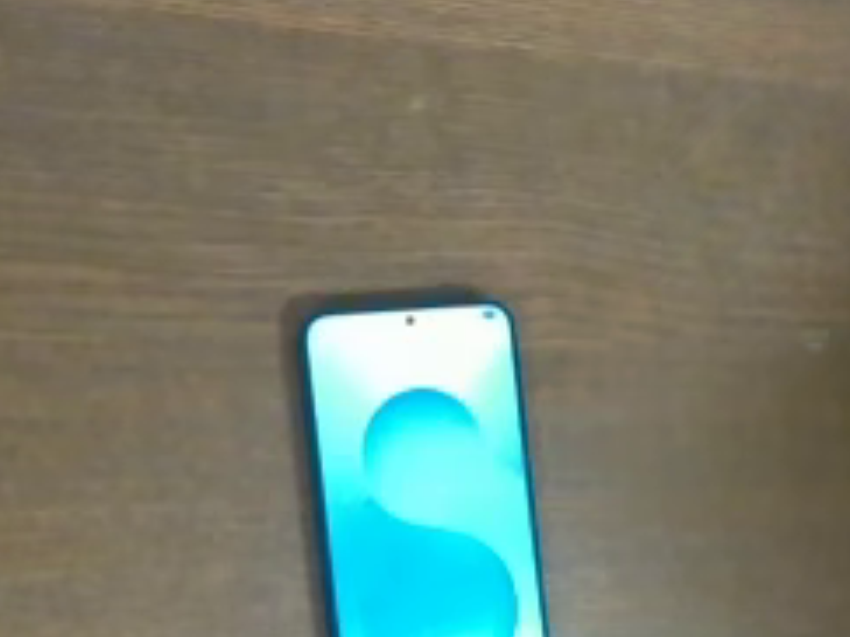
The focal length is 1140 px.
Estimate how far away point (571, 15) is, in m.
0.419
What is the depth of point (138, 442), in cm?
35.8
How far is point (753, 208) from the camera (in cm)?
44.5
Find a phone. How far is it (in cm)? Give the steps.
Location: (411, 365)
Opposite edges: (322, 554), (537, 531)
Span in the image = √((537 − 322)² + (554 − 531)²) = 216 px
Actual span ≈ 7.6 cm
Distance from the camera = focal length × actual span ÷ span in the image = 1140 × 7.6 ÷ 216 = 40.1 cm
